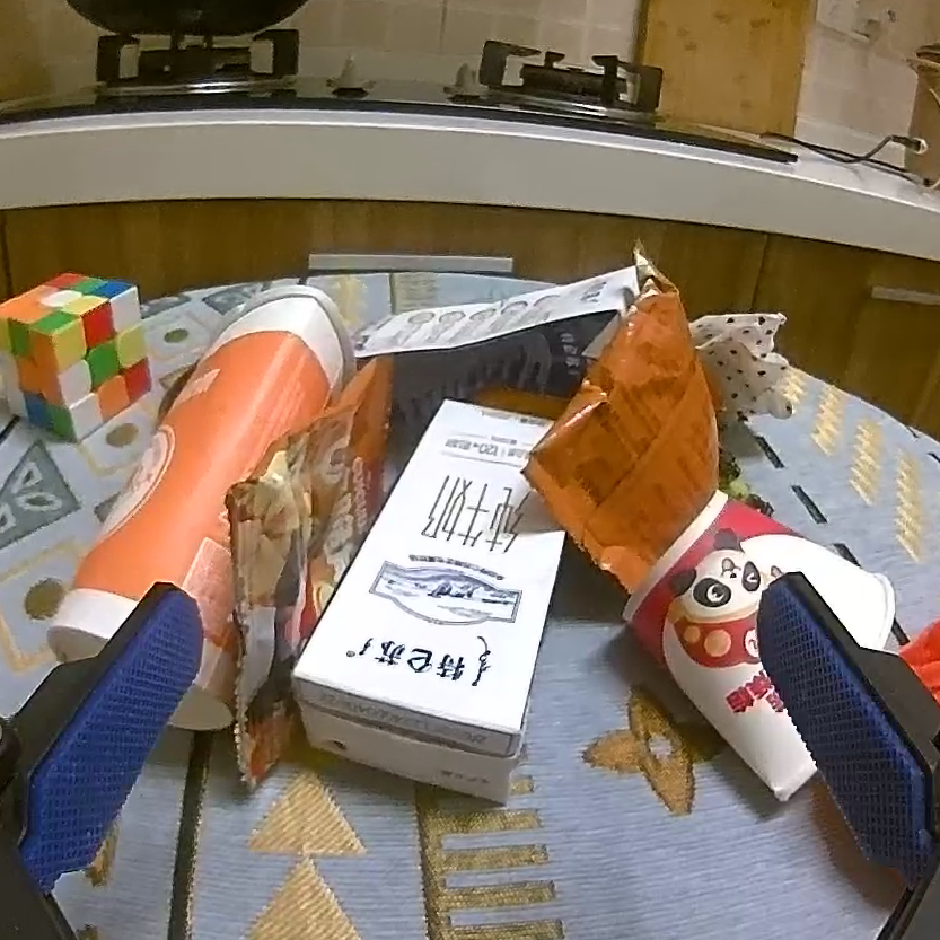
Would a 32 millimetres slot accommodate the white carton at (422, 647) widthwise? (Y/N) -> N
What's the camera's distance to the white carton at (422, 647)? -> I'd estimate 157 millimetres.
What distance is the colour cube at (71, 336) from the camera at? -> 257 millimetres.
